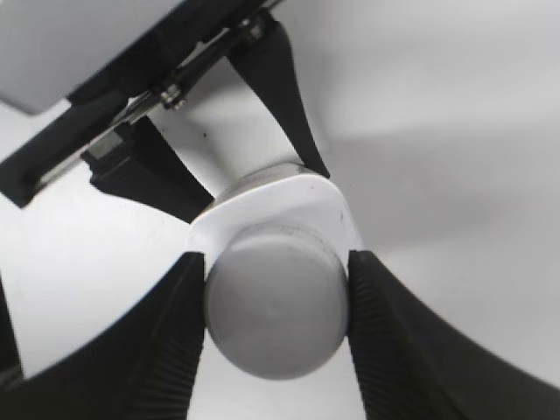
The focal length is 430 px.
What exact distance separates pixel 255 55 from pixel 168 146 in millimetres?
62

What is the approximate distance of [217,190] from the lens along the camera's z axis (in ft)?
0.76

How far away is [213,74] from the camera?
0.734ft

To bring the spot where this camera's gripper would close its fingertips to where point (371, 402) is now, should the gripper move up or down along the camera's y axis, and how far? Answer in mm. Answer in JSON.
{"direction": "down", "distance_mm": 22}

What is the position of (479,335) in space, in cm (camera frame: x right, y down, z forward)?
(10.5, 7.6, 23.2)

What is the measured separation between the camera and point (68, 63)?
0.08 m

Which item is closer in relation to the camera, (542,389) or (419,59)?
(542,389)

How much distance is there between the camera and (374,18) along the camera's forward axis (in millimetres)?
215

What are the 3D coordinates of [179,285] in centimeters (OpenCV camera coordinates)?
(-2.3, 2.1, 9.6)

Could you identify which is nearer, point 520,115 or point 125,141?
point 125,141

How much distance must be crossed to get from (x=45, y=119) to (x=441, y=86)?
0.686 feet

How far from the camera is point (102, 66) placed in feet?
0.28

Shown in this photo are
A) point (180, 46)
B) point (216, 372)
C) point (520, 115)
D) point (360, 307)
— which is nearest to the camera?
point (360, 307)

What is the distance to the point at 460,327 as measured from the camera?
23.2 centimetres

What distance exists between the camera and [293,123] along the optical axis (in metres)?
0.17

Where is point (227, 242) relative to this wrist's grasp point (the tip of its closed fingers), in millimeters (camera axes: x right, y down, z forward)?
(-16, -10, 14)

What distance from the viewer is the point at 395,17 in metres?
0.21

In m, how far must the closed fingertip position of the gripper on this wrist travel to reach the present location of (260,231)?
0.02

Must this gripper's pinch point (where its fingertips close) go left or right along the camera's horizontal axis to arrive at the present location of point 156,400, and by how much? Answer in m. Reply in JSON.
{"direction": "left", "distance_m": 0.020}

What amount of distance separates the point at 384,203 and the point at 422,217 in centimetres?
2.1

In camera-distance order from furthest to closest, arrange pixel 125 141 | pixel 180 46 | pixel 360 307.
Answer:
1. pixel 125 141
2. pixel 180 46
3. pixel 360 307

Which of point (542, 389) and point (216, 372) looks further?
point (216, 372)

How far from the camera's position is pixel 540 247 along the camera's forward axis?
223mm

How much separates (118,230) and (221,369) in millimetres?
97

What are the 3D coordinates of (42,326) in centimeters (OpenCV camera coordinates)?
(-13.7, 7.6, 24.8)

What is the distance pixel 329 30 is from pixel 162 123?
0.326 ft
